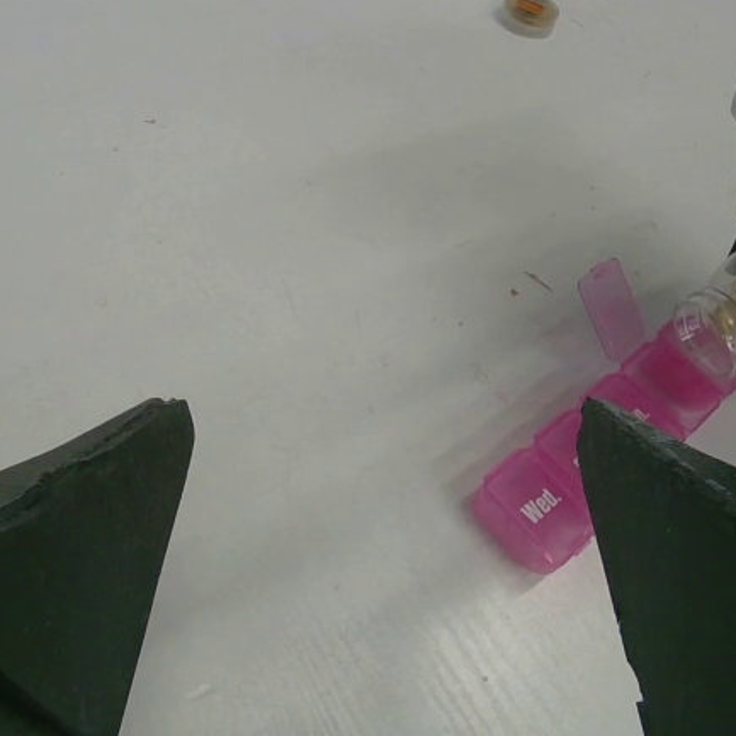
(1) Tell me how much farther the gripper must advance to line up with the small bottle cap at pixel (527, 14).
A. 0.383 metres
B. 0.657 metres
Solution: A
(2) How far to the side of the end effector does the small bottle cap at pixel (527, 14) lie?
A. right 0.097 metres
B. left 0.097 metres
Solution: A
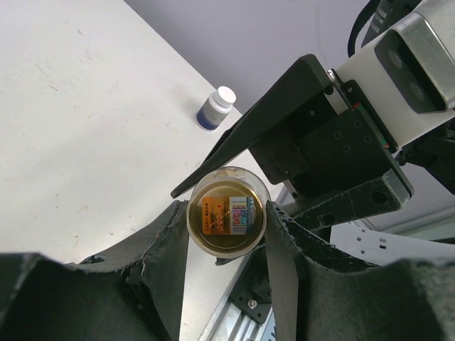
(3) Tell me how much farther the gripper must advance to line up with the small white bottle.
A. 0.551 metres
B. 0.215 metres
C. 0.134 metres
D. 0.344 metres
Solution: D
(4) How far to the side of the end effector does the small white bottle lie?
A. left 0.024 metres
B. right 0.024 metres
Solution: A
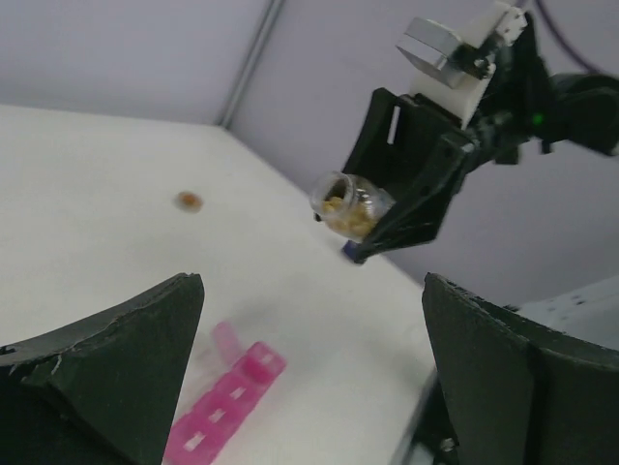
(5) Tell me how much farther the gripper must advance to line up with the bottle.
A. 0.056 metres
B. 0.123 metres
Solution: B
(6) How far to the side of the end effector does the bottle lie?
A. left 0.026 metres
B. right 0.026 metres
Solution: B
